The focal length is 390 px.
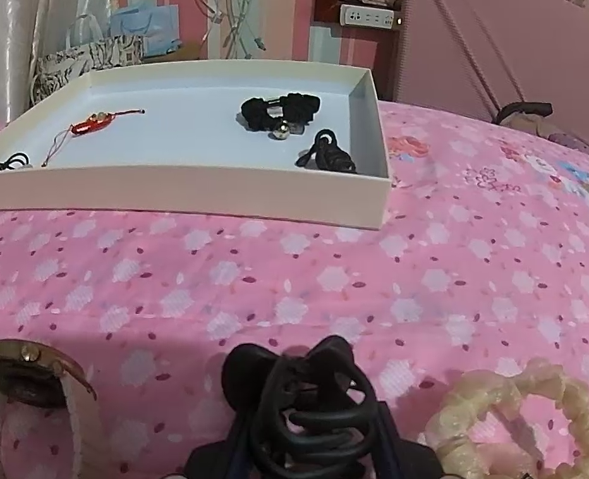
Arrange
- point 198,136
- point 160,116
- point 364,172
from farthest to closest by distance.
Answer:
point 160,116
point 198,136
point 364,172

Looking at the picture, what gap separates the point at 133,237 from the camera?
8.24 inches

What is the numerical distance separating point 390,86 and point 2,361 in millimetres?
1099

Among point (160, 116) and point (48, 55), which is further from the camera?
point (48, 55)

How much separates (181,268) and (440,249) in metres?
0.139

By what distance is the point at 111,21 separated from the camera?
35.68 inches

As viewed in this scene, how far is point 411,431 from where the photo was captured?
12.5cm

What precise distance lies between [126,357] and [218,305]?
4.8 centimetres

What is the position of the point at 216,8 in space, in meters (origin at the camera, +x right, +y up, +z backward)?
(-0.225, 0.677, -0.968)

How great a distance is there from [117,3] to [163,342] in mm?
1192

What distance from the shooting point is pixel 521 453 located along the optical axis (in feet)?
0.374

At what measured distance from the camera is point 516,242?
8.42 inches

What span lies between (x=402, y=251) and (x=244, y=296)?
8.8 centimetres

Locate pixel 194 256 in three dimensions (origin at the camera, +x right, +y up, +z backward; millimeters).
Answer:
(-52, -8, -198)

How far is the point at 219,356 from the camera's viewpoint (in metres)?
0.150

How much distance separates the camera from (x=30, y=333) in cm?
15.2

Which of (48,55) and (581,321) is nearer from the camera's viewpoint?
(581,321)

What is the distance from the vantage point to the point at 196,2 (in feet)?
3.138

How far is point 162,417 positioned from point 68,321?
7.3cm

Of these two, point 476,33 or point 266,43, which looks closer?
point 476,33

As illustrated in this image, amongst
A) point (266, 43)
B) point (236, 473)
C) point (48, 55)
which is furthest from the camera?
point (266, 43)

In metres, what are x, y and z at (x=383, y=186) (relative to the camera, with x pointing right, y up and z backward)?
(0.046, 0.029, -0.202)

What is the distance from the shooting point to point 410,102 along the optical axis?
978 millimetres
